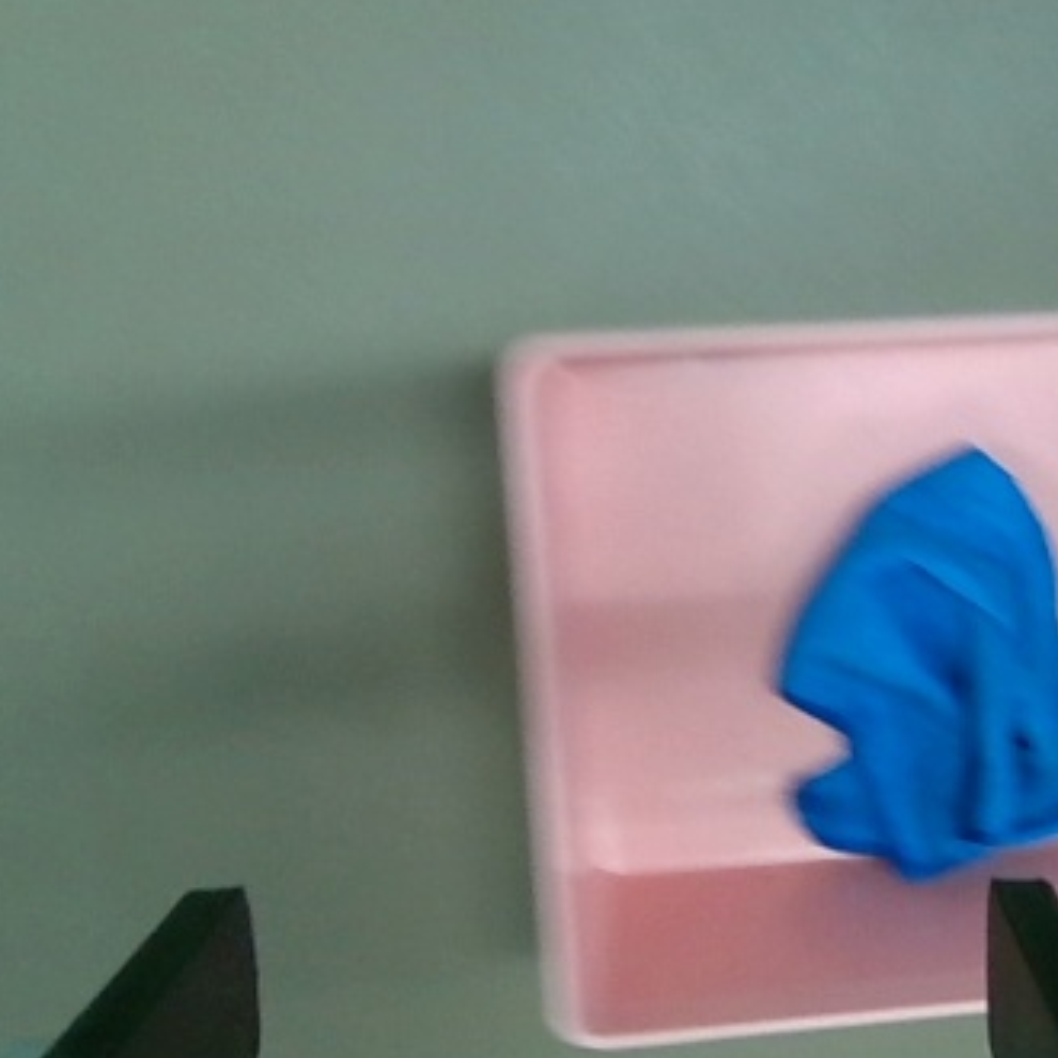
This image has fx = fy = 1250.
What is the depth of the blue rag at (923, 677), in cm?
50.1
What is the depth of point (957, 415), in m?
0.492
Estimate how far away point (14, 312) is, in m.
0.460
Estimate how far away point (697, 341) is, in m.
0.402
